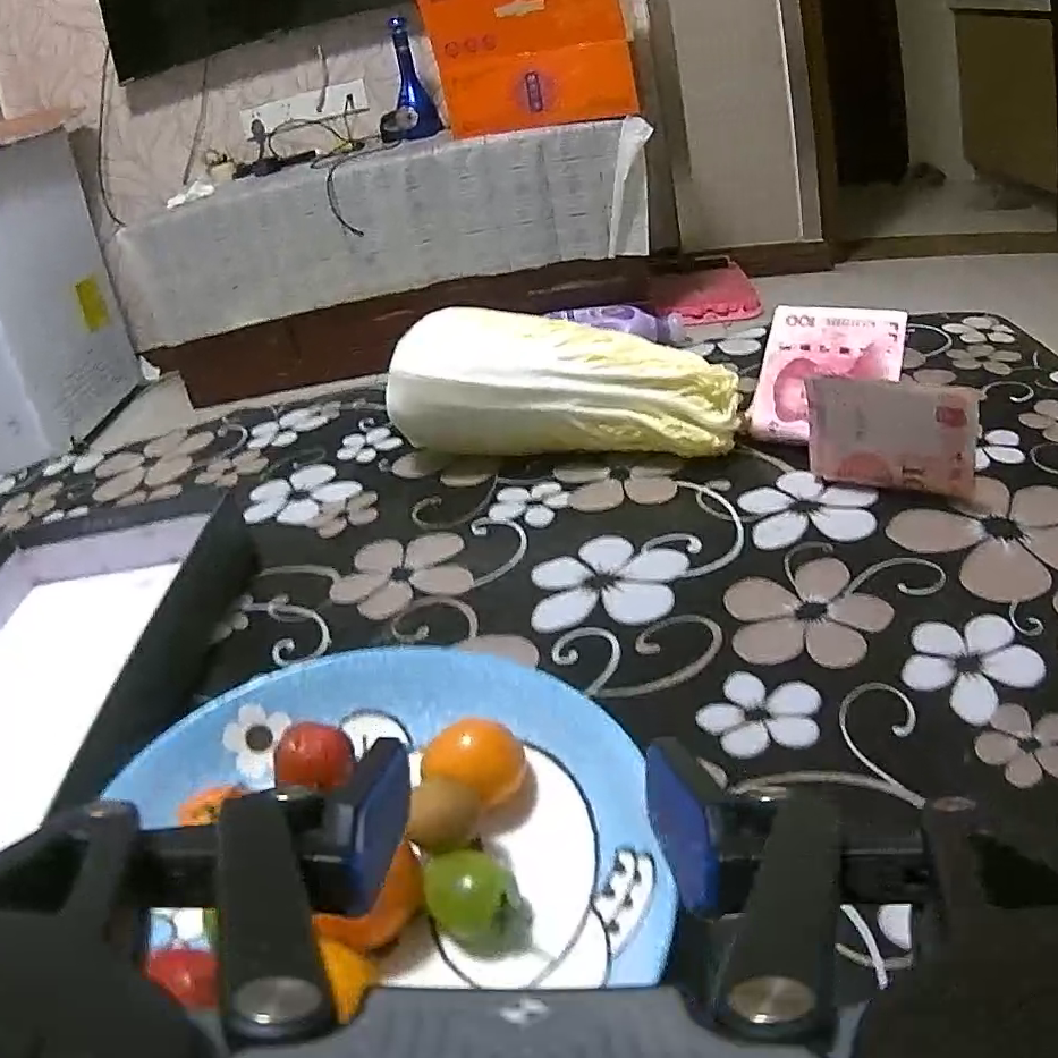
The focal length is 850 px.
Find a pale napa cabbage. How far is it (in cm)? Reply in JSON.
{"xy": [472, 379], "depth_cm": 46.1}
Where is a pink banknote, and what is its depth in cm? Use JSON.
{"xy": [895, 436], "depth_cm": 38.2}
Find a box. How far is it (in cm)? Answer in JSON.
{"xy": [529, 36], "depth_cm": 149.4}
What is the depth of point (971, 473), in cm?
37.1
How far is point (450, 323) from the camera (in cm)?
47.8
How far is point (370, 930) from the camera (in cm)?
22.2
